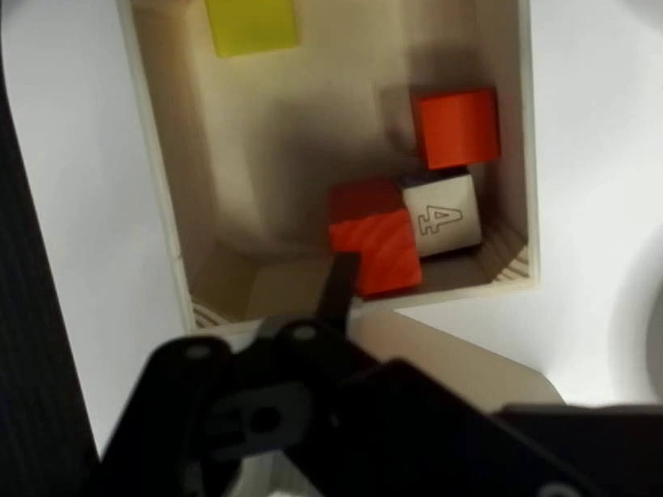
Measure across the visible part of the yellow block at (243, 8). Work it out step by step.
Physical size ≈ 3.1 cm
Edge pixels: (208, 14), (293, 0)
Size in the image = √((293 − 208)² + (14 − 0)²) = 86 px
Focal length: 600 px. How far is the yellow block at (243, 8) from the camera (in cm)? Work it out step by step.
Distance from the camera = focal length × physical size ÷ size in the image = 600 × 3.1 ÷ 86 = 21.6 cm
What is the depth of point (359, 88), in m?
0.26
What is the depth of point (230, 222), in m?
0.27
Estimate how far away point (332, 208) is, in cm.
23.1
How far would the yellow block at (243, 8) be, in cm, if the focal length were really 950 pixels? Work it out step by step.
Distance from the camera = focal length × physical size ÷ size in the image = 950 × 3.1 ÷ 86 = 34.2 cm
